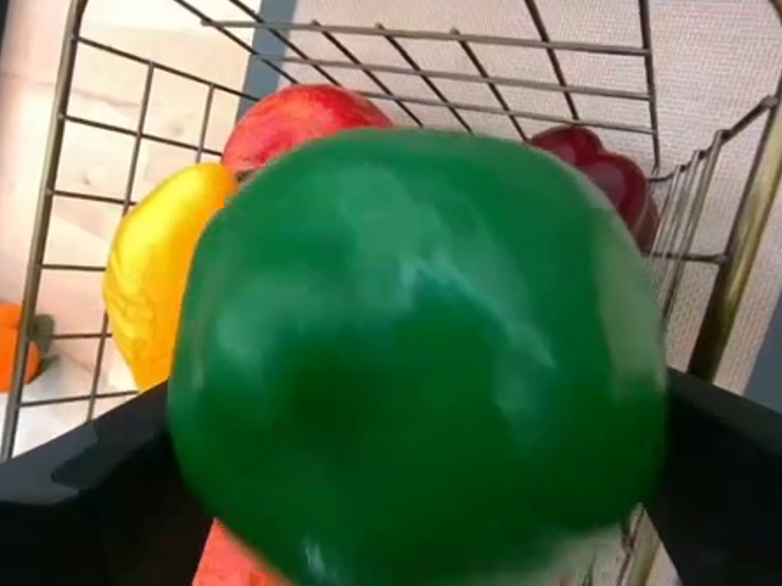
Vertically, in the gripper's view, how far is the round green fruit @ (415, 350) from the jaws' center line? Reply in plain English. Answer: It's 2.6 centimeters up.
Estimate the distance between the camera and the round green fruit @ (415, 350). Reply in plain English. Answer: 6.3 centimeters or so.
